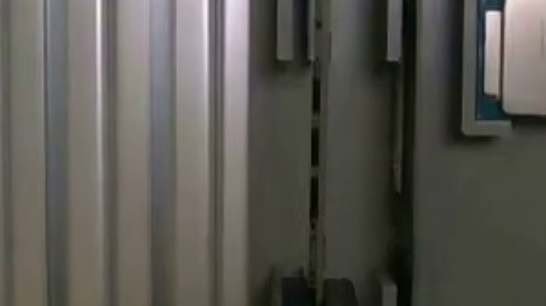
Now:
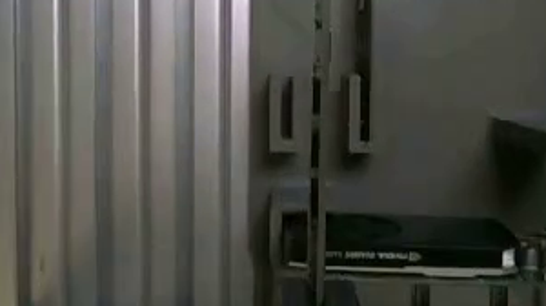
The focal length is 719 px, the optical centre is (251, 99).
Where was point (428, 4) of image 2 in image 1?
[486, 175]
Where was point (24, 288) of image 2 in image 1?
out of view
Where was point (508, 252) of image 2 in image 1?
out of view
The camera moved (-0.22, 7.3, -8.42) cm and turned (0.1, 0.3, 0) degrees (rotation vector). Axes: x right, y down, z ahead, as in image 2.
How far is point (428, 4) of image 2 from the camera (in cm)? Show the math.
Same point in image 1: (486, 175)
Lens distortion: small
Without the rotation = (486, 175) rotated by (-0.1, -0.3, 0) degrees = (482, 176)
Parallax in y = 176 - 4 = 172 px
Pixels from centre = 176 - 99 = 77 px
Depth = (focal length · move down - pixels from centre · move ahead) / parallax = (719 · 7.3 - 77 · (-8.42)) / 172 = (5248.7 - (-648.34)) / 172 = 5897.04 / 172 = 34.3 cm
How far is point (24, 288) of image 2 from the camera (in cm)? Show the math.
Same point in image 1: out of view, so can't triangulate
Depth ≈ 35.6 cm
